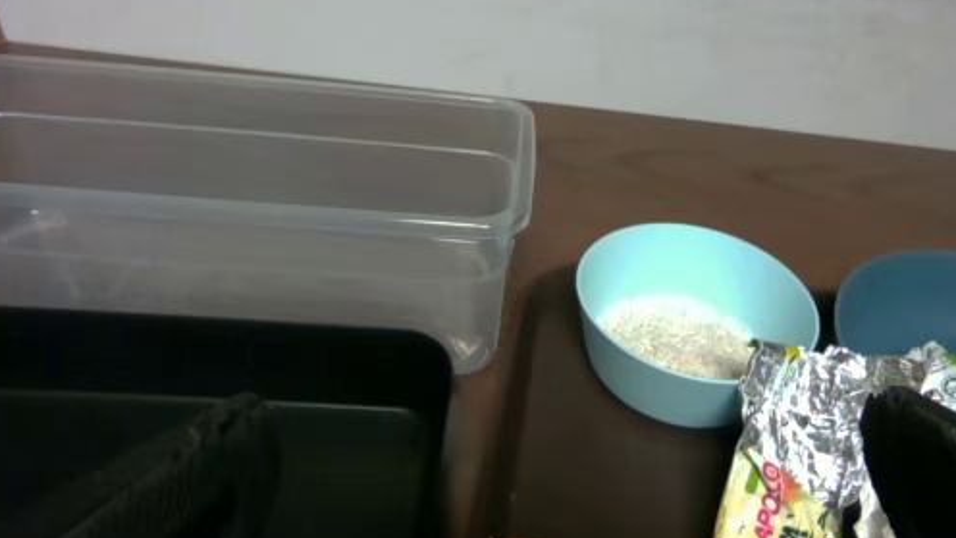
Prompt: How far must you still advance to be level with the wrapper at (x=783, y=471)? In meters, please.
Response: Approx. 0.097 meters.

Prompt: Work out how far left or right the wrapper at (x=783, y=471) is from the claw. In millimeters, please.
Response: Looks like 83 millimeters right.

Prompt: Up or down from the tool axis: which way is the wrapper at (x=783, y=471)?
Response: The gripper should go down.

